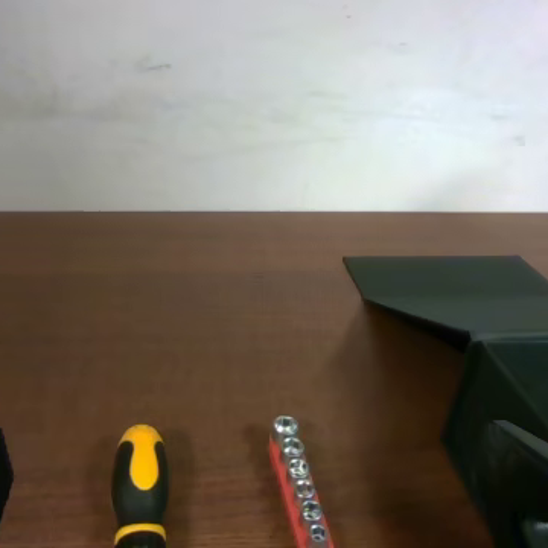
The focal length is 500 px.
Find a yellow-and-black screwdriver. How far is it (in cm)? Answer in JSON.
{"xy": [142, 461], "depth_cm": 26.4}
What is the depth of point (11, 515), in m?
0.269
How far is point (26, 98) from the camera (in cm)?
54.8
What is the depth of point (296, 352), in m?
0.403
